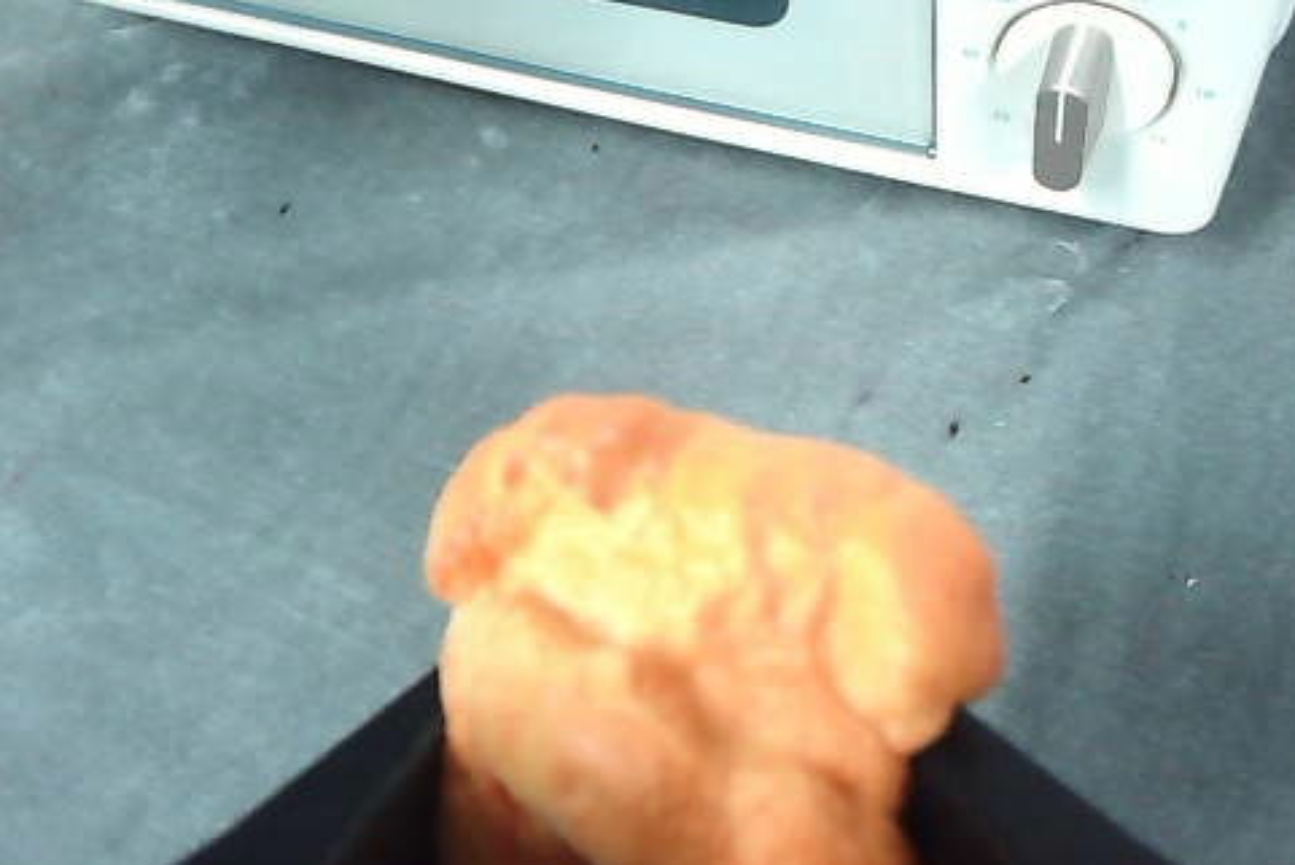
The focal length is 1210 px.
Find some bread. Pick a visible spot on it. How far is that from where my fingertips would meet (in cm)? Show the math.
Where the fingertips would meet: at (674, 694), depth ≈ 12.3 cm
Bread: at (717, 621), depth ≈ 9.8 cm
Ahead = object depth - fingertip depth = 9.8 - 12.3 = -2.5 cm
Right of the fingertips ≈ 0.3 cm
Down from the fingertips ≈ -1.2 cm
Total distance = √(ahead² + right² + down²) = √((-2.5)² + 0.3² + (-1.2)²) = 2.8 cm
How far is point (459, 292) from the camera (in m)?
0.353
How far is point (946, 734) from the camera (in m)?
0.101
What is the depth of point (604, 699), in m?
0.095
